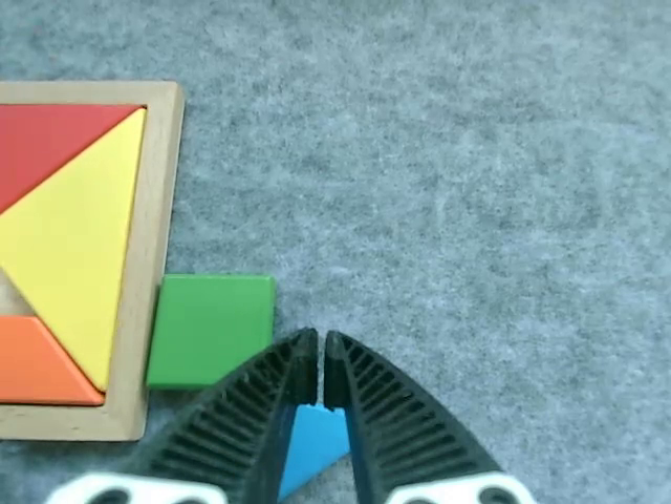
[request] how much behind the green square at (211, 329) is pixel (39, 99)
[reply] Around 0.024m
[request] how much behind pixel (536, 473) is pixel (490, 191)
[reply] Around 0.027m
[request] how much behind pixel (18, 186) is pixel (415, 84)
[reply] Around 0.024m
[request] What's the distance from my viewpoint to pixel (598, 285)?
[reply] Around 0.157m
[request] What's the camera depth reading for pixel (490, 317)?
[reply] Around 0.154m
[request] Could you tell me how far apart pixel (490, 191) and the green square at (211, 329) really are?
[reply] Around 0.105m
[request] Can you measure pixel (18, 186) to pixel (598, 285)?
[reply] Around 0.195m
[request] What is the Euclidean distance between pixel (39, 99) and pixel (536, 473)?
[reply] Around 0.206m
